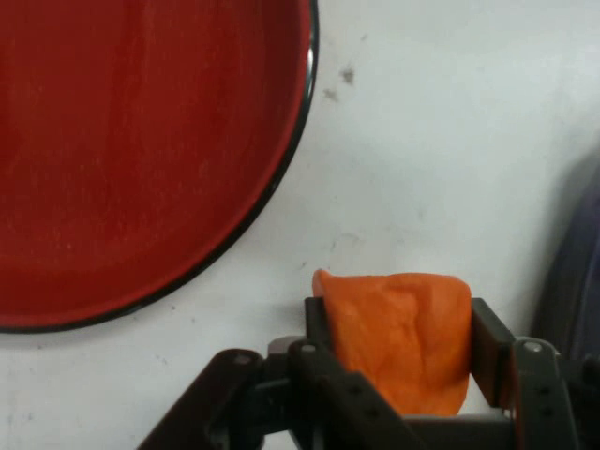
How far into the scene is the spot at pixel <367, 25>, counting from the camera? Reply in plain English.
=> From the lens, the spot at pixel <367, 25> is about 26.7 centimetres away.
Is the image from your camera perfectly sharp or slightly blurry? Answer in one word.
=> Blurry
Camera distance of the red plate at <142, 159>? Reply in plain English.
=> The range from the camera to the red plate at <142, 159> is 26.4 centimetres.
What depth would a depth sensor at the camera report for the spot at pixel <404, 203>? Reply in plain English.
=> The camera is separated from the spot at pixel <404, 203> by 26.5 centimetres.
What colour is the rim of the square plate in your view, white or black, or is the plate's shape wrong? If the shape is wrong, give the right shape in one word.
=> Round
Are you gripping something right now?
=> Yes, an orange object.
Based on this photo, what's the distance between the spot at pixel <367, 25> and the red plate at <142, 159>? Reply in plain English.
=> The distance of the spot at pixel <367, 25> from the red plate at <142, 159> is about 12.2 centimetres.
